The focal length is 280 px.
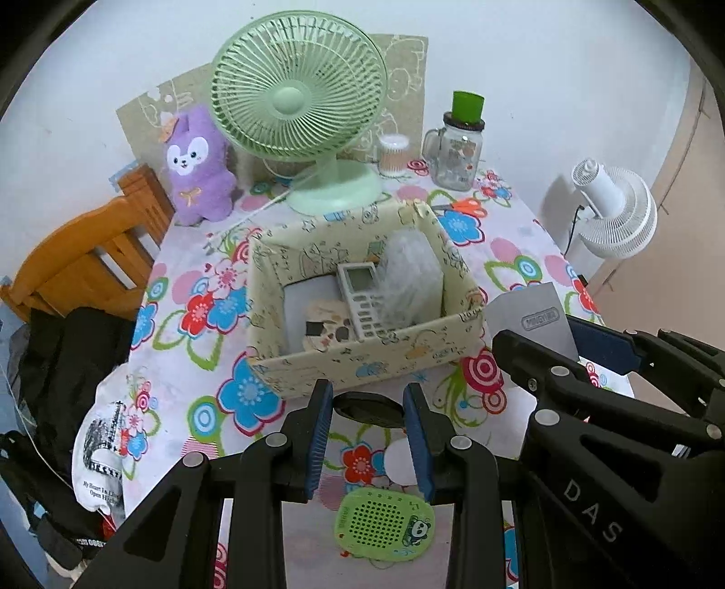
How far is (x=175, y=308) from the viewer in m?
0.35

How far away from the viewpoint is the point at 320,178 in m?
0.43

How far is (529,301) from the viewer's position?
0.396 feet

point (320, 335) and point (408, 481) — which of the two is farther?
point (320, 335)

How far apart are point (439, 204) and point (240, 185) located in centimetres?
40.7

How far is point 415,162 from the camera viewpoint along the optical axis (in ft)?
1.71

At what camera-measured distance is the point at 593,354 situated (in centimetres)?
10.5

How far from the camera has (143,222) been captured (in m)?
0.44

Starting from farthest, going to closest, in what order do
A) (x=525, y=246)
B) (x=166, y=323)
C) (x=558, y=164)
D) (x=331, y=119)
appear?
(x=558, y=164) → (x=525, y=246) → (x=166, y=323) → (x=331, y=119)

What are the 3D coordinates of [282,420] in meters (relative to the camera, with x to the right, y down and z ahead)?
(-0.086, 0.108, 0.265)

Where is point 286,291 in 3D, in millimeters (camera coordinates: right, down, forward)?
(-99, -31, 338)

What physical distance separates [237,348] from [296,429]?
0.26m

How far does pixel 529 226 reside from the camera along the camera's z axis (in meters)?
0.41

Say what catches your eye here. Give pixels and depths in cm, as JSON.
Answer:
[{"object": "jar", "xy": [458, 150], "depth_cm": 39.0}, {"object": "cartoon-print box", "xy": [363, 358], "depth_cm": 21.5}, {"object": "green panda disc", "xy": [385, 526], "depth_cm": 20.2}, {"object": "green desk fan", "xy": [299, 104], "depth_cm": 23.2}, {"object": "purple plush", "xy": [197, 172], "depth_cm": 36.4}]

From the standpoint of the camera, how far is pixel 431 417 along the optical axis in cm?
9.2

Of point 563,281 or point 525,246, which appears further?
point 525,246

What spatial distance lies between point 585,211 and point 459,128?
466 millimetres

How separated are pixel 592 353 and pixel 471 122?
16.41 inches
